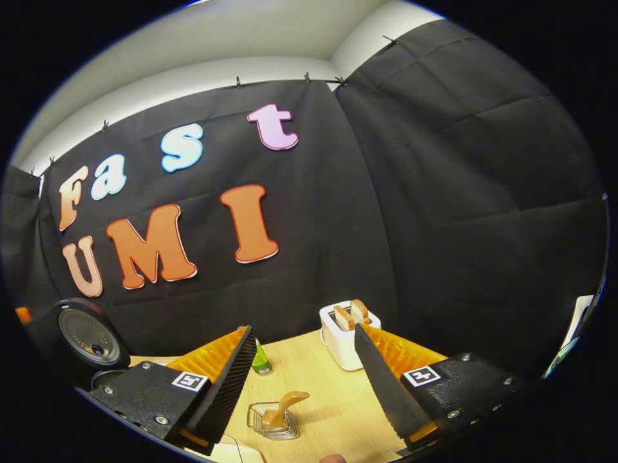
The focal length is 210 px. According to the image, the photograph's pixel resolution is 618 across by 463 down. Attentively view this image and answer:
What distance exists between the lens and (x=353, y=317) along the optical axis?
0.467m

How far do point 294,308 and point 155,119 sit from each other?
1143 millimetres

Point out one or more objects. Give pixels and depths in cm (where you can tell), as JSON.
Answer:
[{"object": "toaster", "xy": [347, 334], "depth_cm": 40.6}, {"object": "wire chopstick holder", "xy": [273, 421]}]

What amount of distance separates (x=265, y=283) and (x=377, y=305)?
0.501 m

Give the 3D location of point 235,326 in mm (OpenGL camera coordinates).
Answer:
(-280, -421, -684)

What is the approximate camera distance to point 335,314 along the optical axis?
0.506 metres

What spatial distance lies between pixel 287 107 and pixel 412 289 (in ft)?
3.458

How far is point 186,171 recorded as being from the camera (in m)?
0.654

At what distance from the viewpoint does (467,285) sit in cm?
52.7

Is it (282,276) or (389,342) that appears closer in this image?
(389,342)

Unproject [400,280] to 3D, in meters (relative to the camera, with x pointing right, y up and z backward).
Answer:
(0.386, -0.232, -0.787)

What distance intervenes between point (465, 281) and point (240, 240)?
81.5 cm

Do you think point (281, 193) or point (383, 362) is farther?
point (281, 193)

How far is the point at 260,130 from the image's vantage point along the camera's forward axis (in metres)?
0.741

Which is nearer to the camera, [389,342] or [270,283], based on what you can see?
[389,342]

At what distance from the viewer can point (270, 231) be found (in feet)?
2.427

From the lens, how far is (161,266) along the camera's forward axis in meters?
0.610

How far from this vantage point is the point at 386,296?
0.836m
